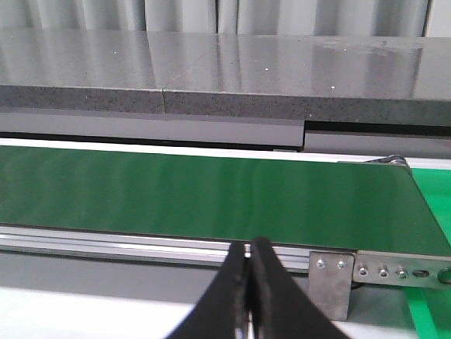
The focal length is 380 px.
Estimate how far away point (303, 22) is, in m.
1.17
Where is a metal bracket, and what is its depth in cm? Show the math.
Pixel: (330, 268)
Endpoints: (309, 284), (350, 287)
Size in the image = sqrt((350 - 309)**2 + (287 - 284)**2) = 41 px
Real size ~ 3.2 cm
Depth = focal length * real size / size in the image = 380 * 3.2 / 41 = 29.7 cm
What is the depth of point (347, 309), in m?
0.32
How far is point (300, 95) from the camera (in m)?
0.58
